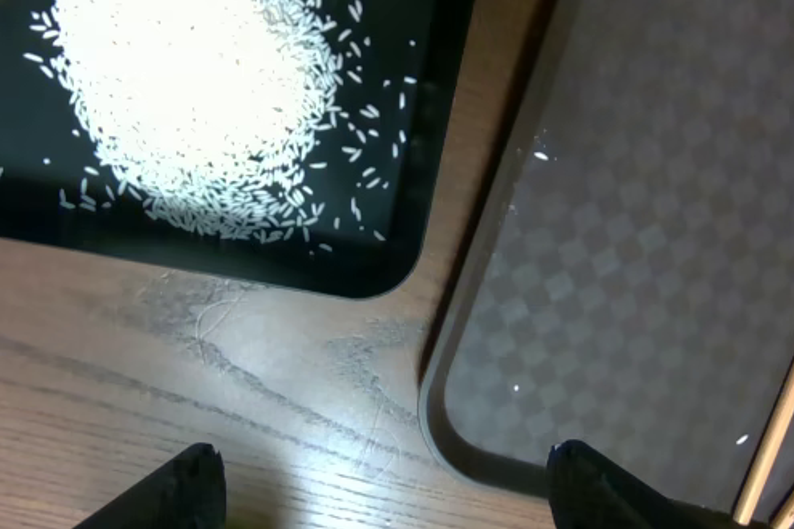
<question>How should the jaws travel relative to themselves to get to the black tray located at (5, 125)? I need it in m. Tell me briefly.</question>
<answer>0.159 m left, 0.037 m up and 0.155 m forward, gripper frame.</answer>
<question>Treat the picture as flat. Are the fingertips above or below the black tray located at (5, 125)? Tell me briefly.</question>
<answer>In the picture, the fingertips are below the black tray located at (5, 125).</answer>
